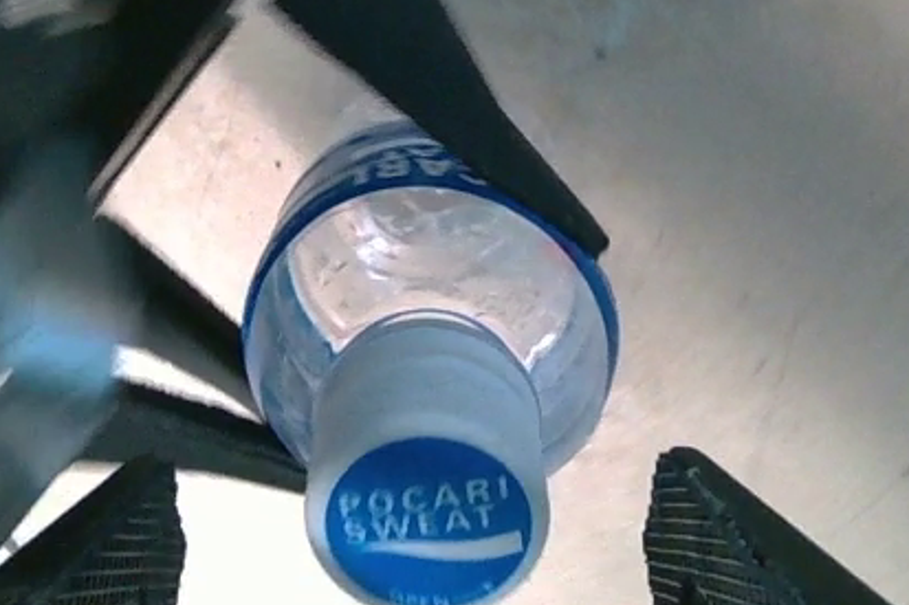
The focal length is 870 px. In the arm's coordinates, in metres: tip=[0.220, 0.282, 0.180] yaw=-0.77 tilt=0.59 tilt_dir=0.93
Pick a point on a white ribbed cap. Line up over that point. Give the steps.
White ribbed cap: at (428, 482)
Going straight down, the gripper lands at: (420, 480)
Error right in the image: about 0.001 m
Error up in the image: about 0.000 m
Image right, in the arm's axes = (cos(yaw), sin(yaw)) = (cos(-0.77), sin(-0.77)) = (0.718, -0.696)
Image up, in the arm's axes = (-sin(yaw), cos(yaw)) = (0.696, 0.718)
Move = error right * image right + error up * image up = 0.001 * (0.718, -0.696) + 0.000 * (0.696, 0.718) = (0.001, -0.001) m
Target = tip + move = (0.220, 0.282) + (0.001, -0.001) = (0.221, 0.281) m
Distance to move = sqrt(0.001^2 + (-0.001)^2) = 0.001 m
Lined up already (within 0.02 m)? 0.001 < 0.02, so yes
